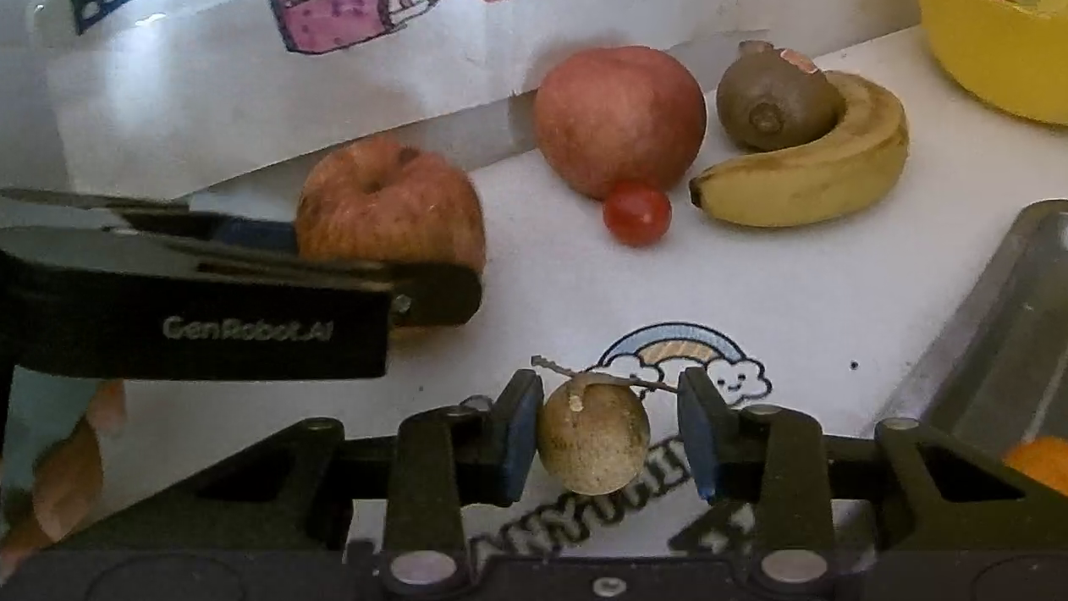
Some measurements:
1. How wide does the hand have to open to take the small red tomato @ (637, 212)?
2.6 centimetres
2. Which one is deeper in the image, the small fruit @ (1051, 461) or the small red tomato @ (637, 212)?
the small red tomato
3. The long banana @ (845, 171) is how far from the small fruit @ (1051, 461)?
14.1 centimetres
